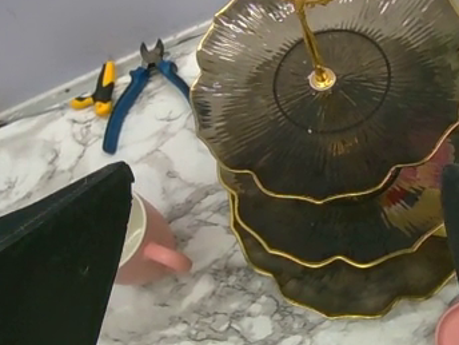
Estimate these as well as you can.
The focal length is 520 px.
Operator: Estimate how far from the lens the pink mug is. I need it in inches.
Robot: 17.8 inches
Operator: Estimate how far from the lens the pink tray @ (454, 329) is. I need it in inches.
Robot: 18.2 inches
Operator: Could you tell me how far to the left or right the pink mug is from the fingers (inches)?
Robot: 5.2 inches left
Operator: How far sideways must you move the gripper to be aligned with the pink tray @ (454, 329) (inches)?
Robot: 5.4 inches right
